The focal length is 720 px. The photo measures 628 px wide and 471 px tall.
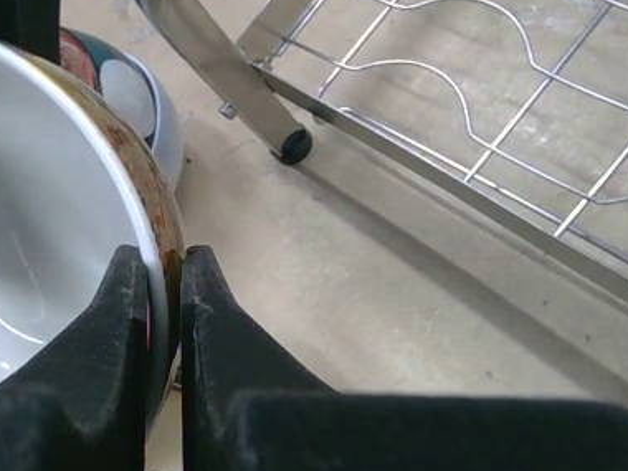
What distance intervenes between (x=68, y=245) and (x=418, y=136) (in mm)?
245

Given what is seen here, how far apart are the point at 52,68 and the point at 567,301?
0.255m

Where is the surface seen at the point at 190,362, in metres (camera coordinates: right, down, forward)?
(-0.016, 0.016, 0.090)

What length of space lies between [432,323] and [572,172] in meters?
0.090

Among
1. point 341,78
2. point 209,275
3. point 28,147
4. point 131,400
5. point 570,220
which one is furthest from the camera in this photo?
point 341,78

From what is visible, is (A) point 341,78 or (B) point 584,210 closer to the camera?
(B) point 584,210

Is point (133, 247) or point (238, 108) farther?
point (238, 108)

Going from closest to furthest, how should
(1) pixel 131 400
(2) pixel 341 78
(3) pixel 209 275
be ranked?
(1) pixel 131 400, (3) pixel 209 275, (2) pixel 341 78

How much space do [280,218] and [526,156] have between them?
123 millimetres

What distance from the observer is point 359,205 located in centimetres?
37.3

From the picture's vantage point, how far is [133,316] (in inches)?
3.99

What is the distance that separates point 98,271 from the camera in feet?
0.525

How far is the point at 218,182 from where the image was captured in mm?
408

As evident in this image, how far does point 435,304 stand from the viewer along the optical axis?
1.125ft

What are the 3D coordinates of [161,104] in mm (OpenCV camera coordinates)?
(-79, -67, 361)

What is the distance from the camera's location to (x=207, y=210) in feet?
1.329

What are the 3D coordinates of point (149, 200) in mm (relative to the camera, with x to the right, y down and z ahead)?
(-30, -6, 126)

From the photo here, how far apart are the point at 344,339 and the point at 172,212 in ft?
0.730

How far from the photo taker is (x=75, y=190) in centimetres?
15.4

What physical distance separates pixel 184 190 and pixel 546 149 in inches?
7.54

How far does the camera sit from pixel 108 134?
122 mm

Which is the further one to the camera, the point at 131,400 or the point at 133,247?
the point at 133,247

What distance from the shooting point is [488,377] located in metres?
0.326
